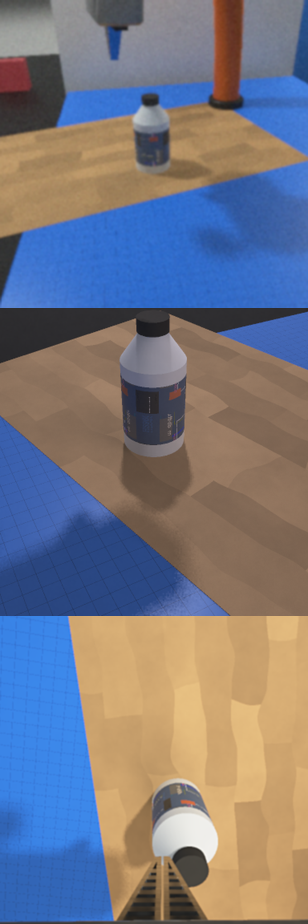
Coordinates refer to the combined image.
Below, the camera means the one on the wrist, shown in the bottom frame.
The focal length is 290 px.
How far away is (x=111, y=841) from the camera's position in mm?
389

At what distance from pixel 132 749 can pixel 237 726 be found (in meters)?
0.128

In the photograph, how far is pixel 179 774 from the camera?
1.183ft

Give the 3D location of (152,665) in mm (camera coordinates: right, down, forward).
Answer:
(-2, -118, 318)

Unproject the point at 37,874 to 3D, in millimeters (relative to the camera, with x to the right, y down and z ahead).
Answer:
(-151, 135, 404)

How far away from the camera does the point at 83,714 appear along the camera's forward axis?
1.101ft

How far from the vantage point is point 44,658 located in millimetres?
316

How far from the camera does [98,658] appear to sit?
1.036 feet

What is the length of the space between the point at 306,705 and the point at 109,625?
0.810 feet

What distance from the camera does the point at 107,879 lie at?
40.8cm

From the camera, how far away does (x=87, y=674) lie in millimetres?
321

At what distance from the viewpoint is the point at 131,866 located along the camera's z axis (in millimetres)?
402

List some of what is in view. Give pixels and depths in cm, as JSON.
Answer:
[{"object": "bottle", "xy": [183, 830], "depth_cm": 26.6}]
